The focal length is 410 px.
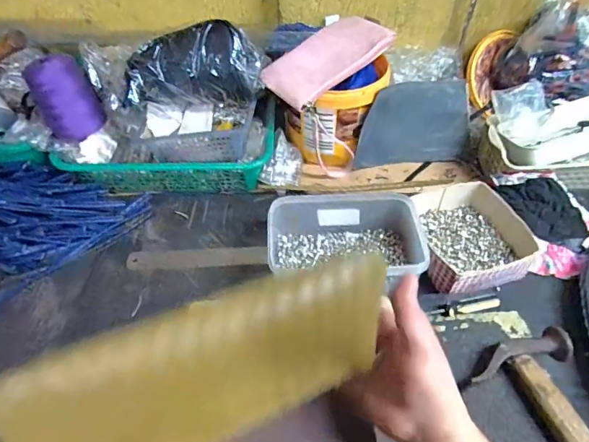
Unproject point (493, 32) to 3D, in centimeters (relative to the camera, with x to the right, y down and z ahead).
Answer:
(37.7, -35.7, 77.2)

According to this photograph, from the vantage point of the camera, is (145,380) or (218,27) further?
(218,27)

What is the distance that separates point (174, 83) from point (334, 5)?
1.047ft

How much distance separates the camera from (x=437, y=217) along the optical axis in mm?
599

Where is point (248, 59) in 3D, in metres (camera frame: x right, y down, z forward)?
(-0.067, -0.237, 0.598)

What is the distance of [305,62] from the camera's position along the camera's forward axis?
650mm

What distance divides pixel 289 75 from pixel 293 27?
0.455ft

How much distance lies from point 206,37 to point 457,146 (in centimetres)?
46.7

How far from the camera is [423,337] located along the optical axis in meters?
0.27

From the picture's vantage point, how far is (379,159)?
719mm

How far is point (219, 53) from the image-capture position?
1.912 feet

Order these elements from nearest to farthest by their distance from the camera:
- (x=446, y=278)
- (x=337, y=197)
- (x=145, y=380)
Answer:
(x=145, y=380) < (x=446, y=278) < (x=337, y=197)

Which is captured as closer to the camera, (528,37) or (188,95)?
(188,95)

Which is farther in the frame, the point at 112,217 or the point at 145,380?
the point at 112,217

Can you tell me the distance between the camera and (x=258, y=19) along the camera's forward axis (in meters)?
0.77

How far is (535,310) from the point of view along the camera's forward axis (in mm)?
511

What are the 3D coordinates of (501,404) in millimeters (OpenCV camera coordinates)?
(215, 191, 423)

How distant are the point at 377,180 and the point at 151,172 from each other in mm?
379

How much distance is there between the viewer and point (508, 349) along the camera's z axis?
440mm

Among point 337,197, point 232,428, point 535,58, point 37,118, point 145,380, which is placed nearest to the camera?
point 145,380

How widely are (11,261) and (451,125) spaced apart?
2.392 ft

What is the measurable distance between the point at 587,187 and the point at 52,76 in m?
0.86

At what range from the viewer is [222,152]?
625mm
